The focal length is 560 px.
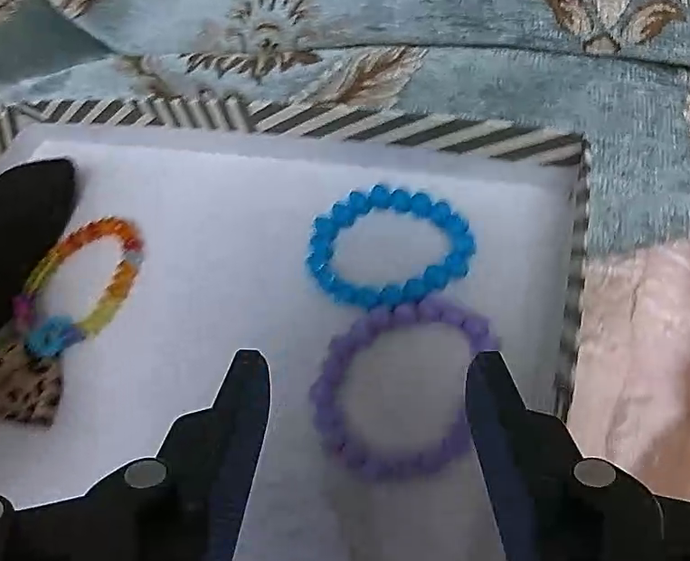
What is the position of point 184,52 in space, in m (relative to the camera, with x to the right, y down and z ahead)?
(-0.096, -0.132, 0.299)

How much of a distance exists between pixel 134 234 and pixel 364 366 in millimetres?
134

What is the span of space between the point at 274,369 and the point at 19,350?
12.3cm

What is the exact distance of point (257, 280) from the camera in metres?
0.23

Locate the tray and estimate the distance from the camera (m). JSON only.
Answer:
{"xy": [336, 128], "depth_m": 0.233}

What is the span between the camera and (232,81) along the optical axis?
0.28 m

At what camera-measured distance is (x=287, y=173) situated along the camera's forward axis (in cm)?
25.4

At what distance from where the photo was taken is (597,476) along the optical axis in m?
0.08

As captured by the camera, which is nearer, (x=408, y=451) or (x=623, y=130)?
(x=408, y=451)

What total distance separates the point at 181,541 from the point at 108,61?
13.30 inches

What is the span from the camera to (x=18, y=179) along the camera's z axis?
254mm

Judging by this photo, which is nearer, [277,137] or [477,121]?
[477,121]

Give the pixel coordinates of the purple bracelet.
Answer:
[400,390]

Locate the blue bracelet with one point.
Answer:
[391,247]

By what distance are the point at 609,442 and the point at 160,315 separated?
185 mm

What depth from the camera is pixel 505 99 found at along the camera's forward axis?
23.7cm

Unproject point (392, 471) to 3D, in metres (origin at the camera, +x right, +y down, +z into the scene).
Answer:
(0.016, 0.065, 0.180)

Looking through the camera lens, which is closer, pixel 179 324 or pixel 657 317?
pixel 657 317

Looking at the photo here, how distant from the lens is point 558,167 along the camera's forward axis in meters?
0.21

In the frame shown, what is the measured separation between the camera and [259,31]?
27.3cm
